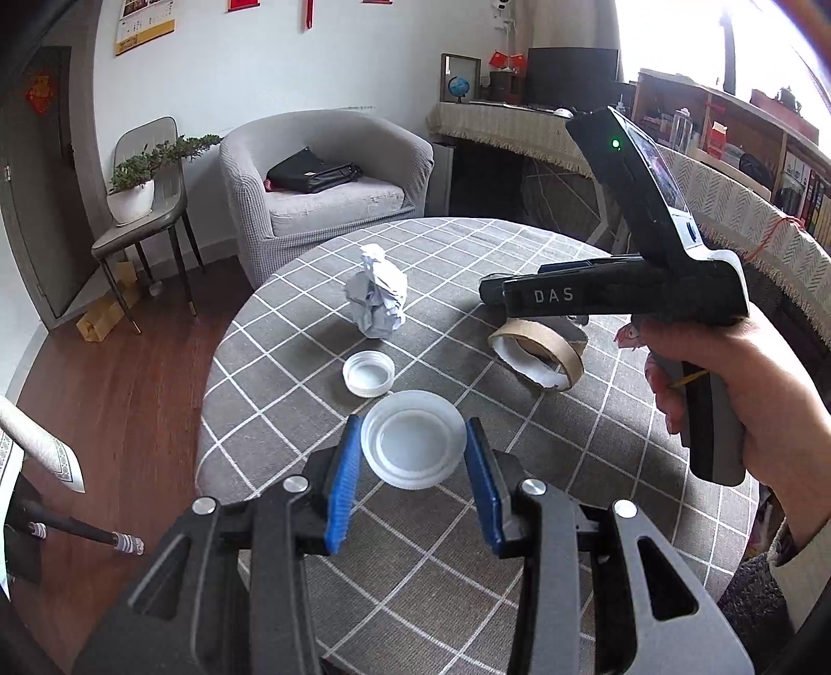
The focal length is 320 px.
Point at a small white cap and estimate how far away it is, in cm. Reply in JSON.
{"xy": [368, 373], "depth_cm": 19.9}
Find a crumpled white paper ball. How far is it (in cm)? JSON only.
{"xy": [378, 300], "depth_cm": 19.6}
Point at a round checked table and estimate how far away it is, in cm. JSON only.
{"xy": [467, 545], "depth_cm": 12.4}
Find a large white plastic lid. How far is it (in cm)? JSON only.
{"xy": [414, 439], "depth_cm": 12.0}
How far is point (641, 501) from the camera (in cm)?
13.1
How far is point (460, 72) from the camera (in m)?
1.209
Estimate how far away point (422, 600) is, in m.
0.104
